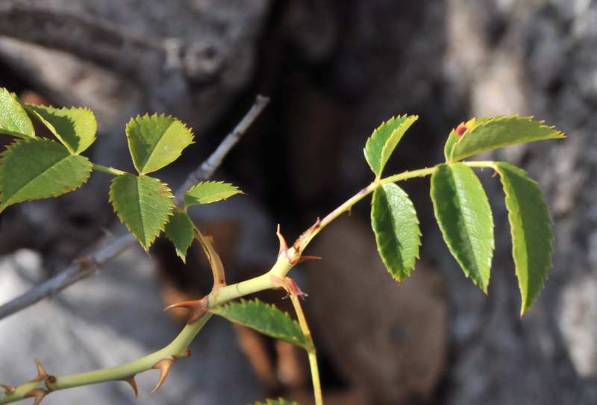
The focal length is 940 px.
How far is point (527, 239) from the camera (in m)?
0.143
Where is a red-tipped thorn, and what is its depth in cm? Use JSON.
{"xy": [192, 307], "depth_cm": 14.3}
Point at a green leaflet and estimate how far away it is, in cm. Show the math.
Pixel: (527, 230)
Opposite edges: (516, 166), (529, 306)
Apparent size = √((529 - 516)² + (306 - 166)²) = 141 px
Physical size ≈ 2.2 cm
Depth = focal length · physical size / apparent size = 940 · 2.2 / 141 = 14.7 cm
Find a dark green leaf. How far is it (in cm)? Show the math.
Pixel: (465, 220)
Opposite edges: (448, 165), (486, 292)
Apparent size = √((486 - 448)² + (292 - 165)²) = 133 px
Physical size ≈ 2.1 cm
Depth = focal length · physical size / apparent size = 940 · 2.1 / 133 = 14.8 cm
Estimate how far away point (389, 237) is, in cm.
14.8
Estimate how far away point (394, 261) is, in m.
0.146
